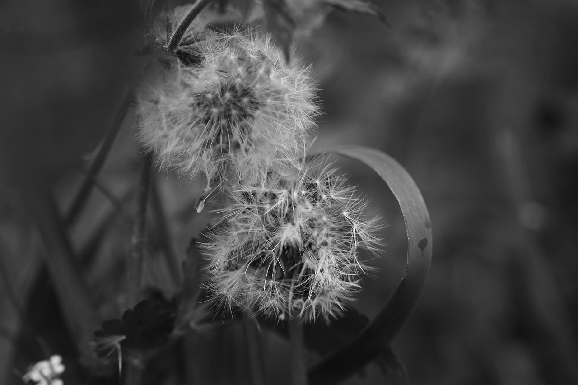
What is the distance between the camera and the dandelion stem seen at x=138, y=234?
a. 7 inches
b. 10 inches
a. 7 inches
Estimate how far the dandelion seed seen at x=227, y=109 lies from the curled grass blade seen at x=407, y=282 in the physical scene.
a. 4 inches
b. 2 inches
b. 2 inches
